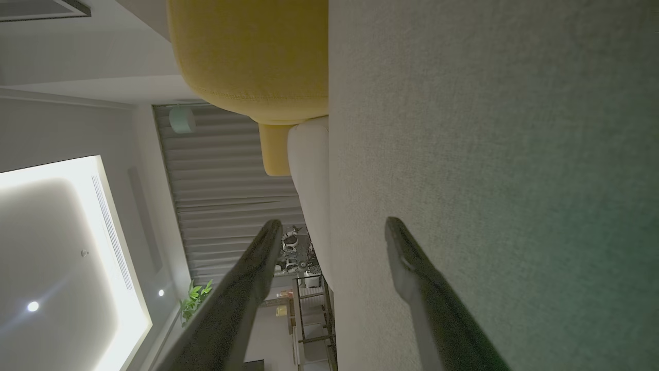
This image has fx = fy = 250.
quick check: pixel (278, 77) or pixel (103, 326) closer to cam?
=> Pixel (278, 77)
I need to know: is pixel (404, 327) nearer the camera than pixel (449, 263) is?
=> Nope
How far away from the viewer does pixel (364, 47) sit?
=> ~23.1 cm
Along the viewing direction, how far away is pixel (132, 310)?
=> ~300.3 cm
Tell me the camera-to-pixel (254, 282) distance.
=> ~7.9 cm
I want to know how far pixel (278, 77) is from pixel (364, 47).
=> ~35.4 cm
